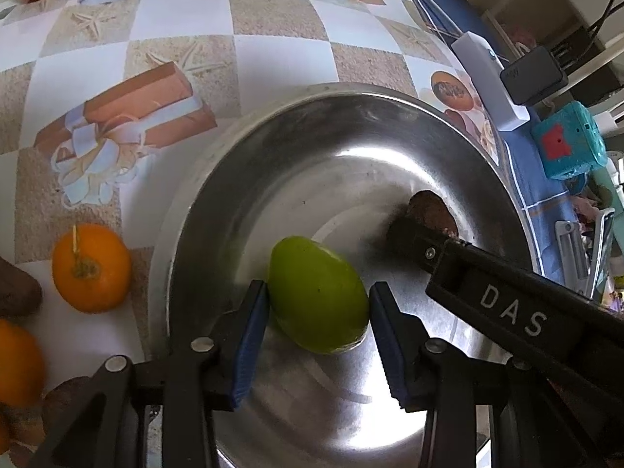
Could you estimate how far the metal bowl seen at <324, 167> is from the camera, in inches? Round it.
6in

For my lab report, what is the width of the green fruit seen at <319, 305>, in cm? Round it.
4cm

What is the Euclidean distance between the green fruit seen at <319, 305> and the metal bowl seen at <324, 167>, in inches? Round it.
3in

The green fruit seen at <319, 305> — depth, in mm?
104mm

